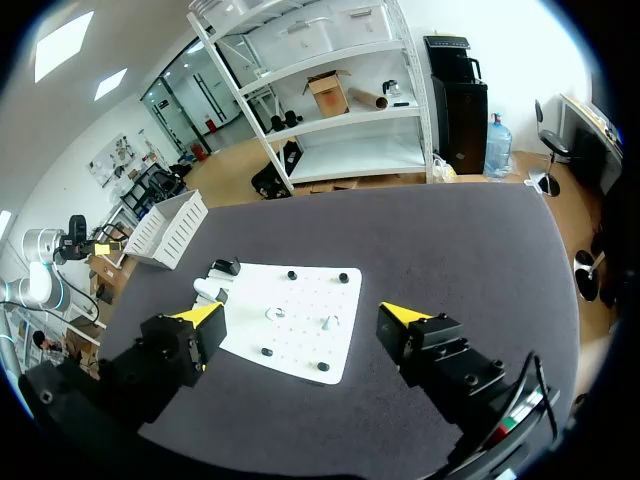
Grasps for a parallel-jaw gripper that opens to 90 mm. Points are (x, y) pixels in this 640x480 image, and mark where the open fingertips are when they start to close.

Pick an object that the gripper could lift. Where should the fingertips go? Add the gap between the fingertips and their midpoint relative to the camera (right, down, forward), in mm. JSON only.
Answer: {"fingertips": [[265, 363], [272, 342]], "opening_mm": 32, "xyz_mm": [-52, 160, 248]}

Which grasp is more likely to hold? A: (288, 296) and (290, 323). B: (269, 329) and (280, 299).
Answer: B

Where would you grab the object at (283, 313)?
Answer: [[265, 335], [286, 294]]

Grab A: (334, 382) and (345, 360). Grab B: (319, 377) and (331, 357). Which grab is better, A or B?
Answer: B

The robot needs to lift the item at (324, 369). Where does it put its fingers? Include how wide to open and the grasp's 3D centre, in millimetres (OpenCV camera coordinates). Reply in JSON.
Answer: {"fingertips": [[311, 360], [337, 374]], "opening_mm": 37, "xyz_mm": [20, 158, 214]}

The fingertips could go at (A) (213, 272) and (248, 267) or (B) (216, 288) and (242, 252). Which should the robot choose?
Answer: A

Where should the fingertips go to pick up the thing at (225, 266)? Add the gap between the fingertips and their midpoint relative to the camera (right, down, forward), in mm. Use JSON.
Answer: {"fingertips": [[214, 271], [247, 268]], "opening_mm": 85, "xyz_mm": [-144, 68, 371]}

